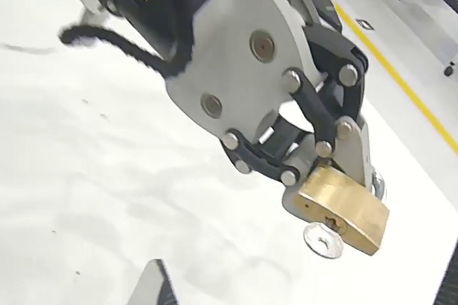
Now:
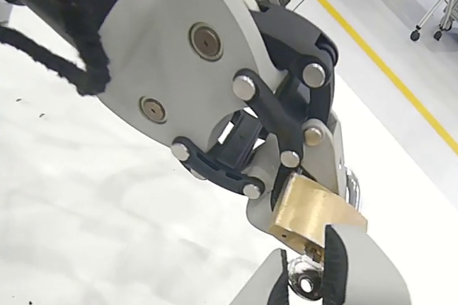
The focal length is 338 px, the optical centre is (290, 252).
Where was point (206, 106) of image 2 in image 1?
[256, 102]
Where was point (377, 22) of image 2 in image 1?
[412, 56]
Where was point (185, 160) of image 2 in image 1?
[233, 149]
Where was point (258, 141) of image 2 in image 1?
[294, 145]
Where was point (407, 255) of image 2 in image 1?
[424, 269]
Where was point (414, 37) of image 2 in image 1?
[448, 73]
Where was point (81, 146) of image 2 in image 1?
[135, 143]
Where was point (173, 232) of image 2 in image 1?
[208, 225]
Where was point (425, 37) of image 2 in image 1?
out of view
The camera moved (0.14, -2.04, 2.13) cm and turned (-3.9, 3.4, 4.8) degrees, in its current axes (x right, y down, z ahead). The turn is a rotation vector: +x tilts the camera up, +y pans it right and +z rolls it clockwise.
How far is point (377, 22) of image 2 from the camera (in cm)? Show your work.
Match in image 1: (412, 56)
Lens distortion: too large to triangulate
Depth by eye ≈ 235.3 cm
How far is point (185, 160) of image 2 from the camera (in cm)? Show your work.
Match in image 1: (233, 149)
Lens distortion: small
With the camera's turn undone = (233, 149) rotated by (3.9, -3.4, -4.8) degrees = (201, 128)
Disparity in y = 128 - 160 = -32 px
Pixels from centre = 128 - 252 = -124 px
Depth = (focal length · move down - pixels from centre · move ahead) / disparity = (338 · (-2.04) - (-124) · 2.13) / (-32) = (-689.52 - (-264.12)) / (-32) = -425.4 / (-32) = 13.3 cm
